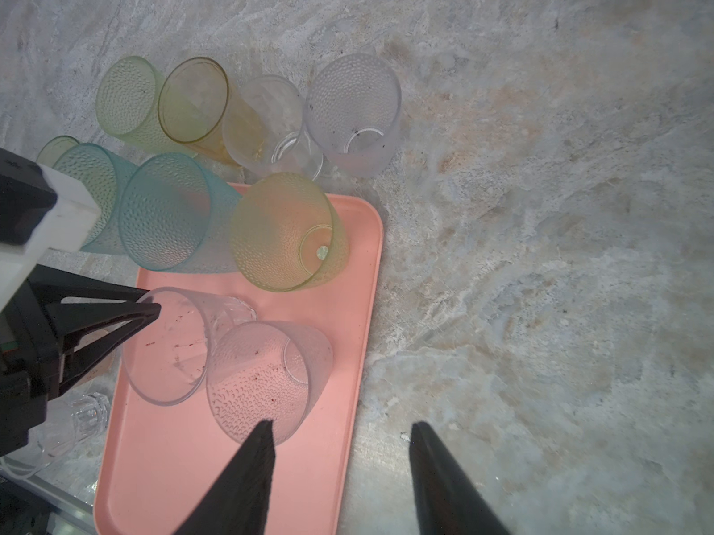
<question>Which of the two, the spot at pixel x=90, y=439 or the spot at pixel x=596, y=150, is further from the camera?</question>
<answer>the spot at pixel x=90, y=439</answer>
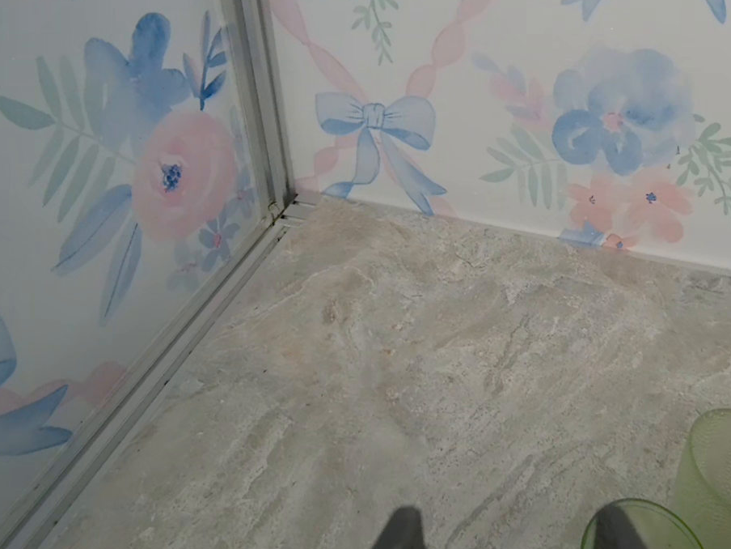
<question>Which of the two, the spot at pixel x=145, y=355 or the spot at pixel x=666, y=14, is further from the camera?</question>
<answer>the spot at pixel x=145, y=355</answer>
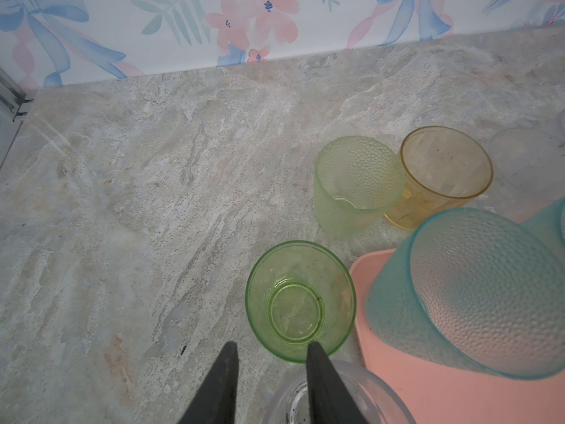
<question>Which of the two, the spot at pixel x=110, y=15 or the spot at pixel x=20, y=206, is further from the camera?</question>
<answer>the spot at pixel x=110, y=15</answer>
